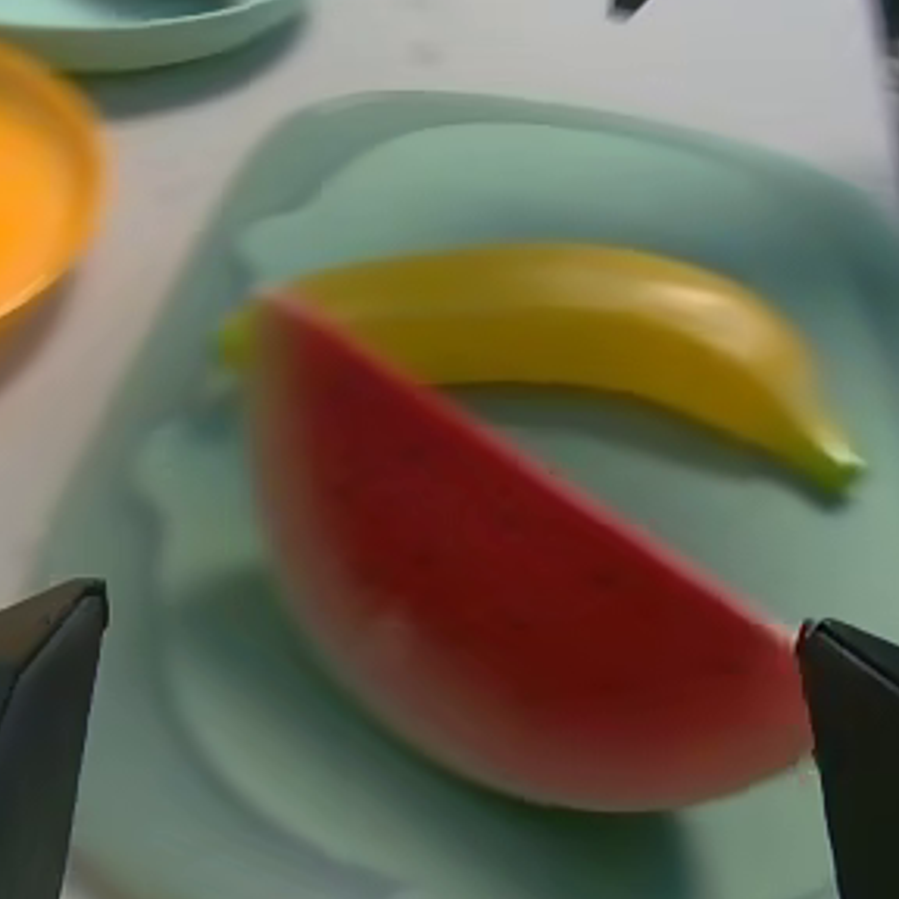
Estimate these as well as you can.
the red watermelon wedge located at (507, 622) observed depth ... 0.222 meters
the red watermelon wedge located at (507, 622) length estimate ... 0.112 meters
